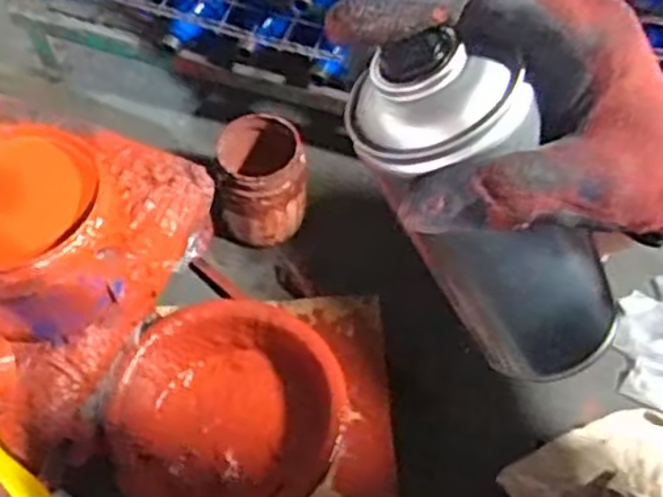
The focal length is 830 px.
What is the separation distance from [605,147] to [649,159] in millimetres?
17

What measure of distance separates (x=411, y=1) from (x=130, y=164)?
1.904 ft

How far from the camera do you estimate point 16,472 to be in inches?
24.73

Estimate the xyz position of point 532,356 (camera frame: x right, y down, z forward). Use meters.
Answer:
(0.087, 0.047, 0.371)

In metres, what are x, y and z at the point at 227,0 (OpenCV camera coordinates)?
(-0.116, -0.277, 0.923)

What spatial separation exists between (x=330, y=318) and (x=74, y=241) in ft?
1.136

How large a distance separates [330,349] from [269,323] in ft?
0.211

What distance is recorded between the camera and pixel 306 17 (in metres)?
0.864

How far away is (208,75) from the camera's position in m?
0.975

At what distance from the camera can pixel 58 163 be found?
0.638 metres

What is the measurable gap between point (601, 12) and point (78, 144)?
47.9cm

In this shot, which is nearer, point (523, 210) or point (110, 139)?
point (523, 210)

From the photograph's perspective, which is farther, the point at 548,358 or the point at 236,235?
the point at 236,235

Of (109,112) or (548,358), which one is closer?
(548,358)

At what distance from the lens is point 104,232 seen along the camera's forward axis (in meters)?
0.615

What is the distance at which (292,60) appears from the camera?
95.0 cm

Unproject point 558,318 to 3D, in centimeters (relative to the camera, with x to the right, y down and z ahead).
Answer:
(9.7, 3.0, 36.5)

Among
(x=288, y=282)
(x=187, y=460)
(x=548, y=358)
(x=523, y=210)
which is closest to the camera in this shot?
(x=523, y=210)

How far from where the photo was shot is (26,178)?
63.0cm

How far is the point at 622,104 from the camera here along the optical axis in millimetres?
276

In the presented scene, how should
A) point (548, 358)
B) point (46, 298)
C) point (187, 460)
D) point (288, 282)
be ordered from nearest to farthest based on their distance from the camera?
1. point (548, 358)
2. point (46, 298)
3. point (187, 460)
4. point (288, 282)

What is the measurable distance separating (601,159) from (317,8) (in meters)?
0.633

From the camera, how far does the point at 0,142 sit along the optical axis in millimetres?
646
